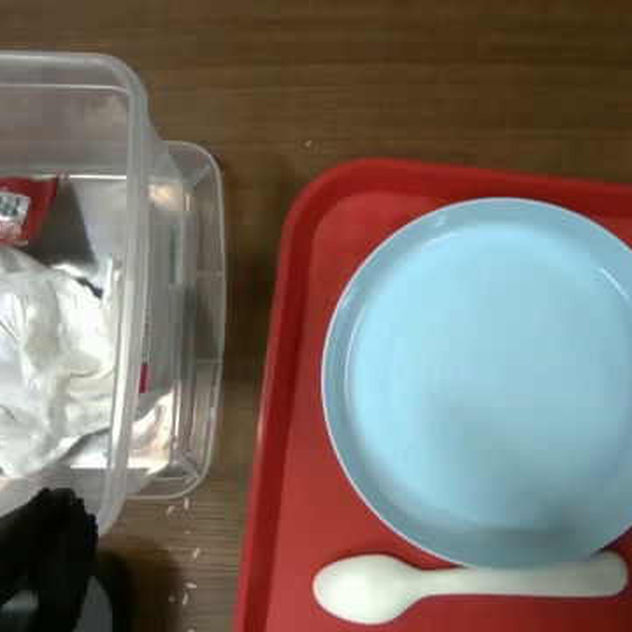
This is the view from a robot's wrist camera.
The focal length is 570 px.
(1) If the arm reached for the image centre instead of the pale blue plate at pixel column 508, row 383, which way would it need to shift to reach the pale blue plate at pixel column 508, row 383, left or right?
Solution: Right
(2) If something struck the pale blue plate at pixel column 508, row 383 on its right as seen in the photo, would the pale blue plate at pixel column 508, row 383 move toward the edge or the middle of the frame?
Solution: The middle
